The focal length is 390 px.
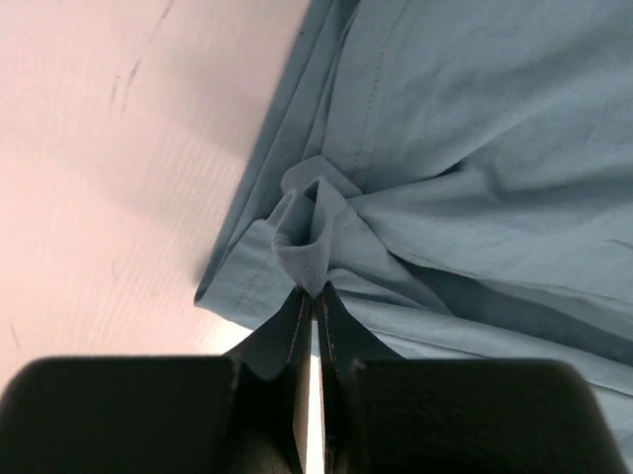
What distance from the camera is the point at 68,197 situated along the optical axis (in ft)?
0.606

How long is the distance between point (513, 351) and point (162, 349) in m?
0.197

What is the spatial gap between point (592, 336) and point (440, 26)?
0.176 meters

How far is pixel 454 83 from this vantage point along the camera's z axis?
143mm

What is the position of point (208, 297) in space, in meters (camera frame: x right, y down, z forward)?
(-0.058, 0.029, 0.206)

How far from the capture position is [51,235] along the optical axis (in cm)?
19.6

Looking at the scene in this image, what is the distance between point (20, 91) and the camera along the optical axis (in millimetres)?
161

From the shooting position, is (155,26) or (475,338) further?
(475,338)

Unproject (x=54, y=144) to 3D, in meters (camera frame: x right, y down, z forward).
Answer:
(-0.118, -0.044, 0.172)

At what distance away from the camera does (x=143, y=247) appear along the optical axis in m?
0.197

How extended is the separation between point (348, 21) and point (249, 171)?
74 millimetres

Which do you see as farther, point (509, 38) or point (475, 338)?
point (475, 338)

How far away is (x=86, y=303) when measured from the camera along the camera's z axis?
217mm

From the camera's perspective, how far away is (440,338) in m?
0.189

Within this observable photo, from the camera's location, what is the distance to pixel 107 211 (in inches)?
7.39

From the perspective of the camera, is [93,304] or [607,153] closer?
[607,153]

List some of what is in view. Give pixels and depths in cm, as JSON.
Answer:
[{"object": "blue t-shirt", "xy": [475, 148], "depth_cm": 15.1}]

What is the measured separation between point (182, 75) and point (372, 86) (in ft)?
0.254
